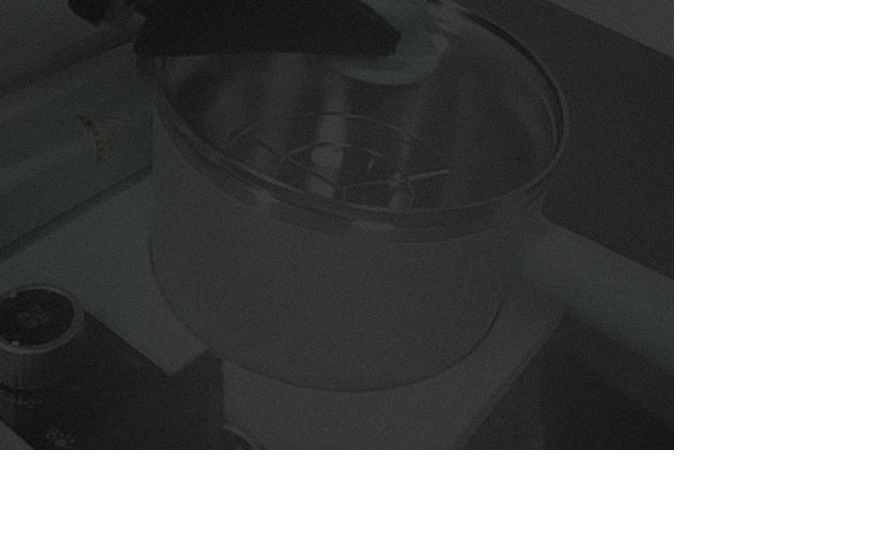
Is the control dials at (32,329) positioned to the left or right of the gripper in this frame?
left
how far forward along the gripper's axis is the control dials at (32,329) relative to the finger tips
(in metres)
0.181 m
